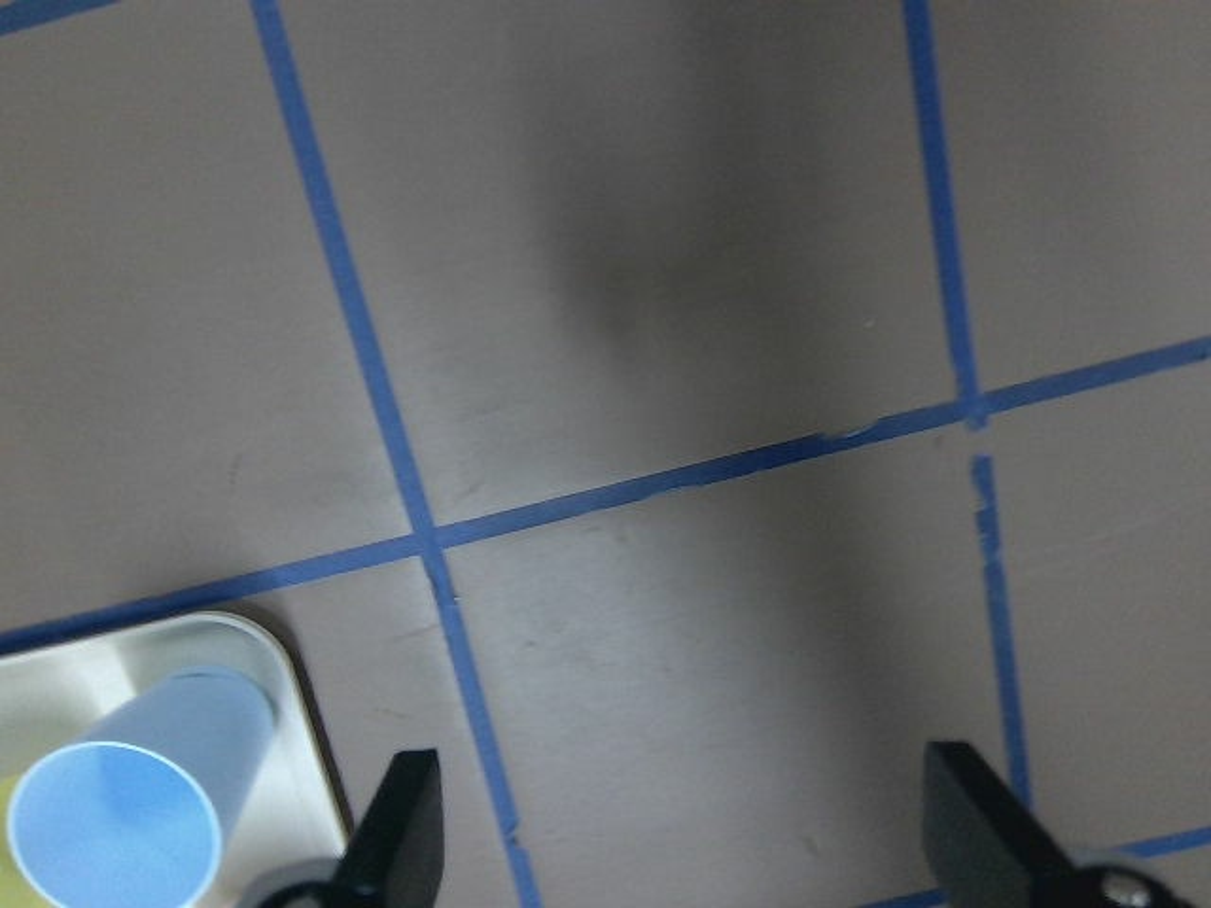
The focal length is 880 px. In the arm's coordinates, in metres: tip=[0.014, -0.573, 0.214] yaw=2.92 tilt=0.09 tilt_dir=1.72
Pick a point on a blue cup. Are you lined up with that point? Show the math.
Blue cup: at (123, 818)
Going straight down, the gripper lands at: (626, 490)
Offset right in the image ≈ -0.203 m
Offset up in the image ≈ -0.115 m
Image right, in the arm's axes = (cos(yaw), sin(yaw)) = (cos(2.92), sin(2.92)) = (-0.976, 0.220)
Image up, in the arm's axes = (-sin(yaw), cos(yaw)) = (-0.220, -0.976)
Move = offset right · image right + offset up · image up = -0.203 · (-0.976, 0.220) + (-0.115) · (-0.220, -0.976) = (0.223, 0.068) m
Target = tip + move = (0.014, -0.573) + (0.223, 0.068) = (0.237, -0.505) m
Distance to move = √(0.223² + 0.068²) = 0.233 m
Lined up (within 0.02 m)? 0.233 ≥ 0.02, so no
